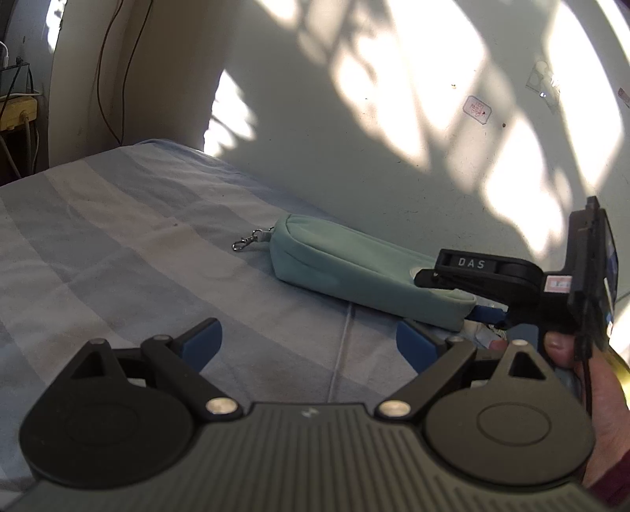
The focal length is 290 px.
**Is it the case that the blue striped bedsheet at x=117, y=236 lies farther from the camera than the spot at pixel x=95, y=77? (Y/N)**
N

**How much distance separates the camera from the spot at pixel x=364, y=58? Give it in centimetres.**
28.8 cm

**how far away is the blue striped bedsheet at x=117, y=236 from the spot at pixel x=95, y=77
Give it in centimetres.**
38.4 cm

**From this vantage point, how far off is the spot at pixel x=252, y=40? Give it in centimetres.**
31.2 cm

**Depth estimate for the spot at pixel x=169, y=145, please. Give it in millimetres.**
385 mm

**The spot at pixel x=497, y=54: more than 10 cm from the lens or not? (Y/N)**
Y

